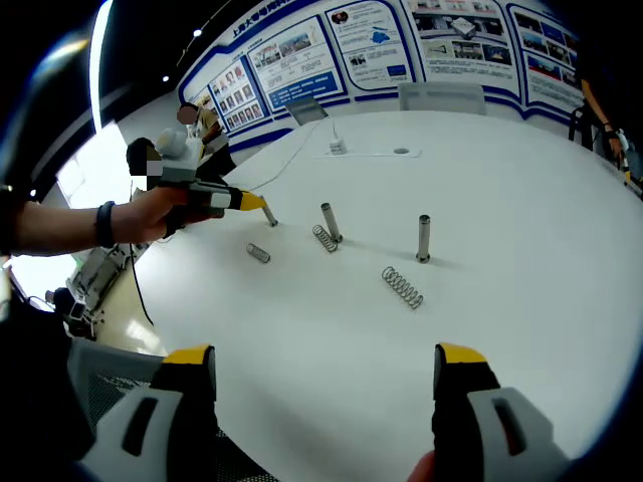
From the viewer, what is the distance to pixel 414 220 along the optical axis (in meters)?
0.271

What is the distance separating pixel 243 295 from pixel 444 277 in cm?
24.7

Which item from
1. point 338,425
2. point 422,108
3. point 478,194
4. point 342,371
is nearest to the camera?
point 338,425

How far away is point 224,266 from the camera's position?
323mm

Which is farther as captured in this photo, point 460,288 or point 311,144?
point 311,144

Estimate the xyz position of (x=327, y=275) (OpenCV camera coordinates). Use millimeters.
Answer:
(1, 32, 249)

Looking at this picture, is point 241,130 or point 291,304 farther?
point 241,130

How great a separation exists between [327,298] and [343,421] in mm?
129

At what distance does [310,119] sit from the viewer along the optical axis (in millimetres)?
1776

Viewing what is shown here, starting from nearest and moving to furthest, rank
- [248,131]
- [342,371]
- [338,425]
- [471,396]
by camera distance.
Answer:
[471,396], [338,425], [342,371], [248,131]

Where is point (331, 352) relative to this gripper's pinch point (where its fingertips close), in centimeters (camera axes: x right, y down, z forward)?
(0.1, 3.5, 5.4)

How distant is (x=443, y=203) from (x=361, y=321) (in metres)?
0.217

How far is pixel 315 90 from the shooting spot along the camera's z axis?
1.928 m

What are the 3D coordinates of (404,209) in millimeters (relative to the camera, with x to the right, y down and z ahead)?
(116, -58, 293)

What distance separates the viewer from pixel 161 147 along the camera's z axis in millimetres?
183

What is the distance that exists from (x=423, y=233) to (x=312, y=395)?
18.4 cm

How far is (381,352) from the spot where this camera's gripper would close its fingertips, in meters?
0.067

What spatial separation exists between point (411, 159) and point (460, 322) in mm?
367

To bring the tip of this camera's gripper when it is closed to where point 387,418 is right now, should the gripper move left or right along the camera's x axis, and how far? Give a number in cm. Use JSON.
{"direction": "right", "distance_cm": 4.4}

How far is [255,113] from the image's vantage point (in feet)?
8.319

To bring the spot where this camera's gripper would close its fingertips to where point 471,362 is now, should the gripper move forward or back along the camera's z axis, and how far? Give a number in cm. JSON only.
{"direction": "back", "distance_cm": 5.2}

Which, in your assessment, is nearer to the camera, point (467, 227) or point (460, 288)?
point (460, 288)

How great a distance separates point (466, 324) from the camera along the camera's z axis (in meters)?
0.154

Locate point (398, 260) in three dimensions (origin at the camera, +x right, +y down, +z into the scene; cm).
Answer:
(8.3, 1.3, 23.3)

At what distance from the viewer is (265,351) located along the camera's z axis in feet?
0.644

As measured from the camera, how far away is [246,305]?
25.0 cm

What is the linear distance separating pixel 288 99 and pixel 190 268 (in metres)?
2.643
